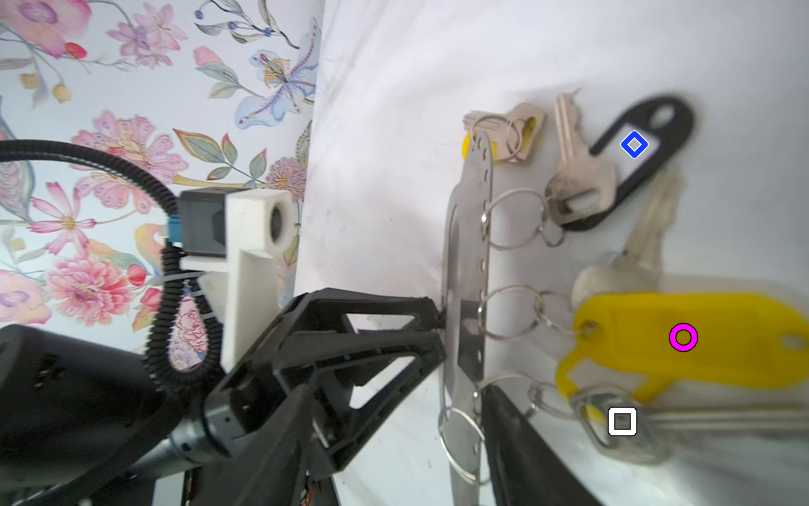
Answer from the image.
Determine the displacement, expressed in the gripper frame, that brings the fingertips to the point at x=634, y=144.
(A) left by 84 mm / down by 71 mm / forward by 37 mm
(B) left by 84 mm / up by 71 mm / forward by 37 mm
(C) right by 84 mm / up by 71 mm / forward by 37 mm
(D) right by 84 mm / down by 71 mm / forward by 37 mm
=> C
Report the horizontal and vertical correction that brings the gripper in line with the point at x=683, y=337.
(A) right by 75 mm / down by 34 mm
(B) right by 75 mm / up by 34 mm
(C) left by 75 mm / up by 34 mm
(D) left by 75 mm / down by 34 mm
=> B
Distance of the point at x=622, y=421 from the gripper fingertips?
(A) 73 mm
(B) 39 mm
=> A
